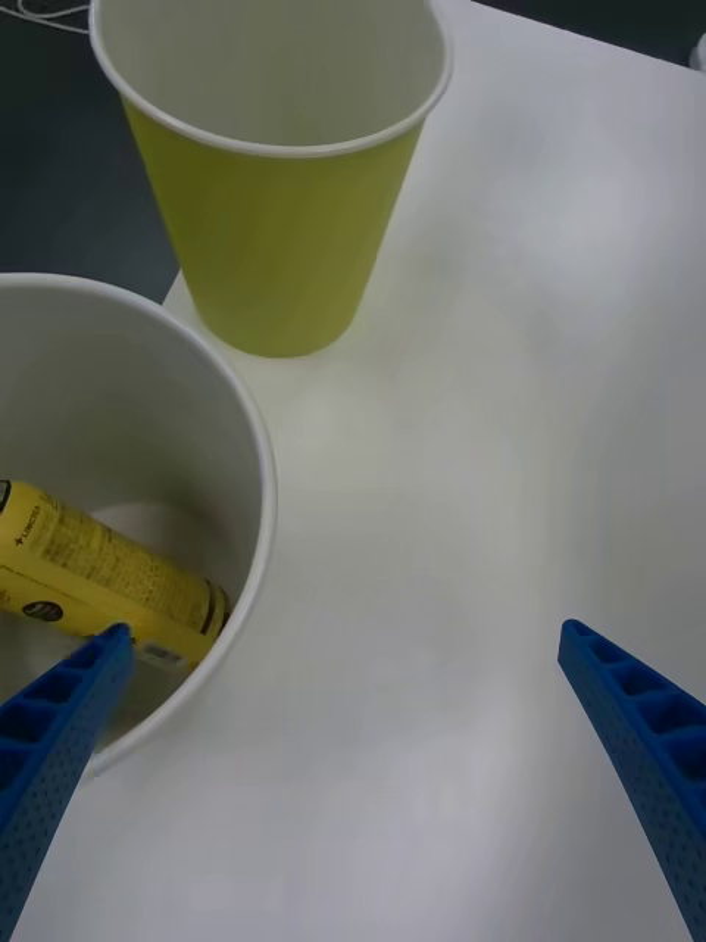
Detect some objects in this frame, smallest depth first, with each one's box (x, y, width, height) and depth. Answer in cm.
- yellow tube: [0, 480, 228, 188]; 29.6 cm
- white paper cup: [0, 275, 277, 499]; 33.3 cm
- yellow-green paper cup: [91, 0, 361, 356]; 48.8 cm

